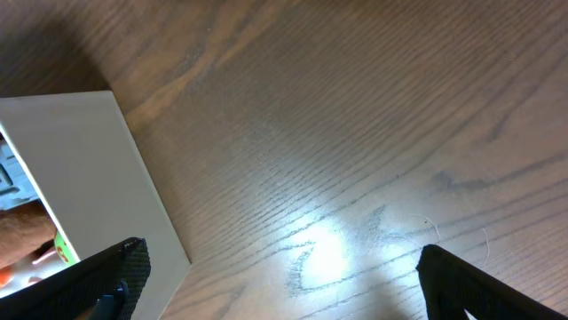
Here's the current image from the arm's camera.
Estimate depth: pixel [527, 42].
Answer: Roughly 21.3 cm.
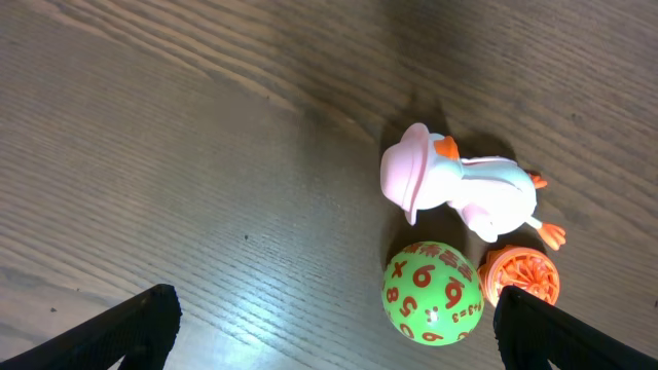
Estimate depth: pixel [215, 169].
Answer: Roughly 25.9 cm.
